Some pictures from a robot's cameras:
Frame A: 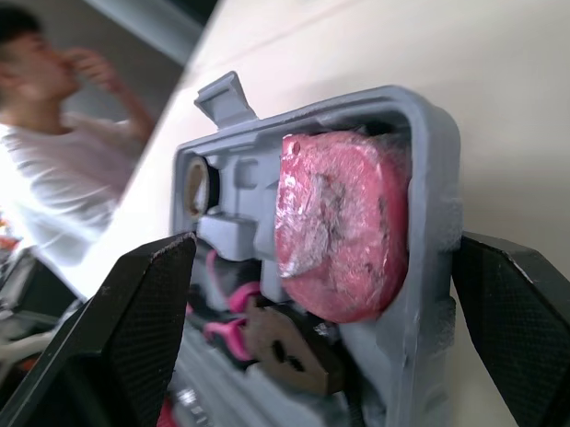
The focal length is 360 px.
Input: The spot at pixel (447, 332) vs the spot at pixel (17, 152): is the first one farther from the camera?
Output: Nope.
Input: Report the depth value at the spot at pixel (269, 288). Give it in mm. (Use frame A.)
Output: 151 mm.
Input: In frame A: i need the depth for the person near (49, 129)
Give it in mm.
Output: 840 mm.
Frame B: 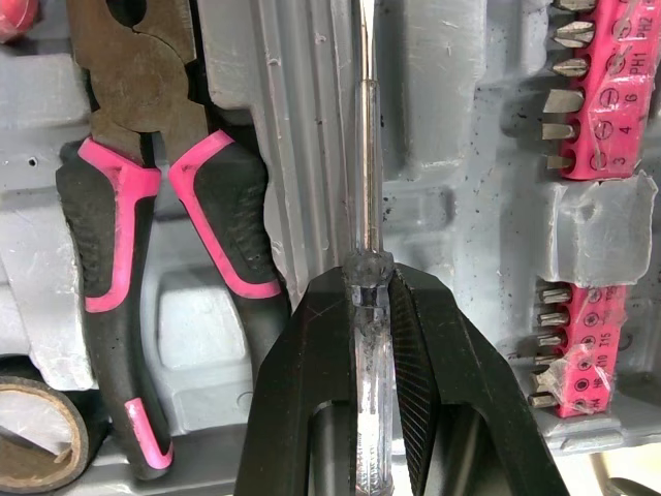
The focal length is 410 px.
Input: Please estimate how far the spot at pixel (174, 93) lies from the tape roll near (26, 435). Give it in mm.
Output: 113 mm.
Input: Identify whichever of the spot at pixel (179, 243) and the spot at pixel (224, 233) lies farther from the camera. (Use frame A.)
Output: The spot at pixel (224, 233).
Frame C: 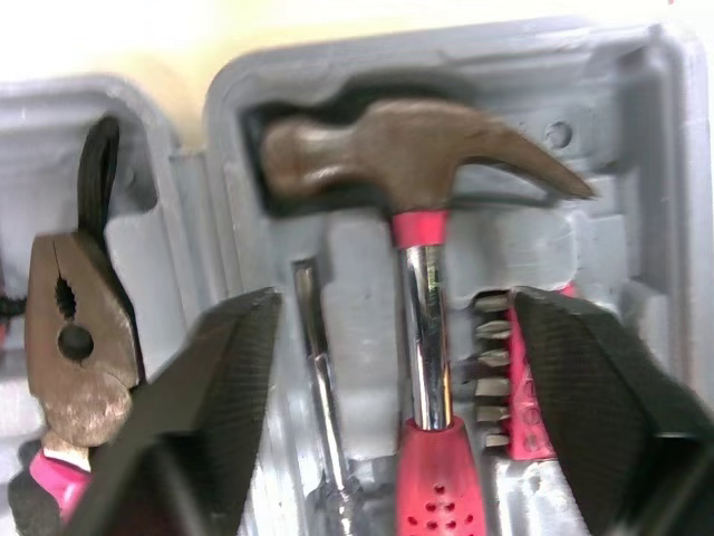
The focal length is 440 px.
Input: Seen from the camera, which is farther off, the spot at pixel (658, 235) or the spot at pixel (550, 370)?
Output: The spot at pixel (658, 235).
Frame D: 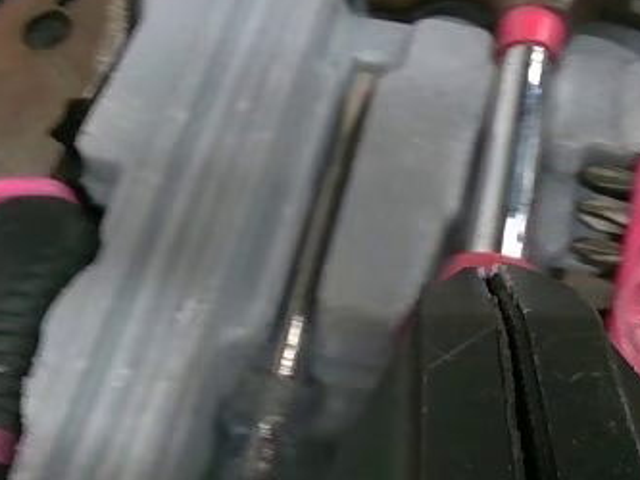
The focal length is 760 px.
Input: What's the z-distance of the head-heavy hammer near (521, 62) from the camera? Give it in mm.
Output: 135 mm.
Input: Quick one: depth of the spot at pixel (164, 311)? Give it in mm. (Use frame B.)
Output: 114 mm.
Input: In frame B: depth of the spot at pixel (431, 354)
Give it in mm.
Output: 65 mm.
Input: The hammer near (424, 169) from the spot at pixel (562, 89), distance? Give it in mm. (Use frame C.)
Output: 45 mm.
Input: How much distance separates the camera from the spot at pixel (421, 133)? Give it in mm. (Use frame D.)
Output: 132 mm.
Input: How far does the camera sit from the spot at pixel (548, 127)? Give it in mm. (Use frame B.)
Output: 106 mm.
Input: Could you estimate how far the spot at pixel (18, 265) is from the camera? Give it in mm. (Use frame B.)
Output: 105 mm.
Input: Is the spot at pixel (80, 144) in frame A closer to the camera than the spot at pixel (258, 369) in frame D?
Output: Nope.
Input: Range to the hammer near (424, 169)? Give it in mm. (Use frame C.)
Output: 102 mm.
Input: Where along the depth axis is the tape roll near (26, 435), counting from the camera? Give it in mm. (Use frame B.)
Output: 122 mm.
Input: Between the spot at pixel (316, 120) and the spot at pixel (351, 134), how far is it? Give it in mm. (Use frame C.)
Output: 9 mm.
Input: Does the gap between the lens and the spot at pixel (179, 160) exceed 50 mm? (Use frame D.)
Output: Yep.
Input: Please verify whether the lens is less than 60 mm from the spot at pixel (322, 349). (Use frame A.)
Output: Nope.
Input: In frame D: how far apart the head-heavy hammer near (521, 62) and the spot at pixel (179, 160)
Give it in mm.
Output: 63 mm.
